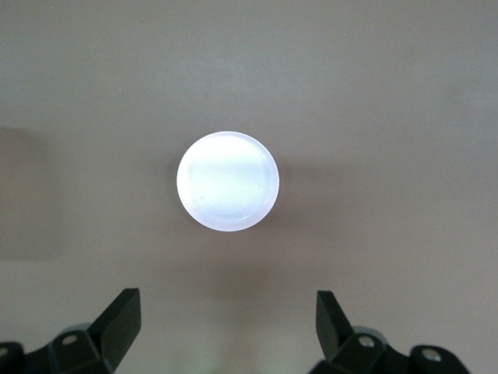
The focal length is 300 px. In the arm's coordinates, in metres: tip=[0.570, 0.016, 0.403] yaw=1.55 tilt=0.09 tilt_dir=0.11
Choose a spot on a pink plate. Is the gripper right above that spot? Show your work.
Pink plate: at (227, 181)
Spot straight below the gripper: (240, 177)
Offset right in the picture ~ -0.024 m
Offset up in the picture ~ -0.008 m
Picture right, in the arm's axes = (cos(yaw), sin(yaw)) = (cos(1.55), sin(1.55)) = (0.021, 1.000)
Picture up, in the arm's axes = (-sin(yaw), cos(yaw)) = (-1.000, 0.021)
Move = offset right * picture right + offset up * picture up = -0.024 * (0.021, 1.000) + (-0.008) * (-1.000, 0.021) = (0.007, -0.024) m
Target = tip + move = (0.570, 0.016) + (0.007, -0.024) = (0.577, -0.008) m
Distance to move = sqrt(0.007**2 + (-0.024)**2) = 0.025 m
Lined up (within 0.02 m)? 0.025 >= 0.02, so no
